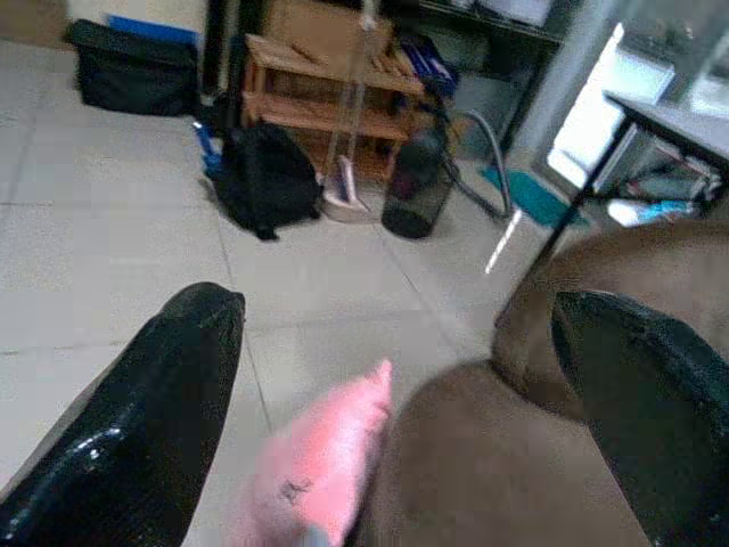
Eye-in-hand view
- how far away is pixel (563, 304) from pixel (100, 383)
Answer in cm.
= 8.8
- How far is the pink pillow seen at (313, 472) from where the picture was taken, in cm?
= 57.9
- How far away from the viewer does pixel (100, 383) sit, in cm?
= 6.2
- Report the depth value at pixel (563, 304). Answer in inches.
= 4.0
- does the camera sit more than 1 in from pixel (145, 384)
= Yep.
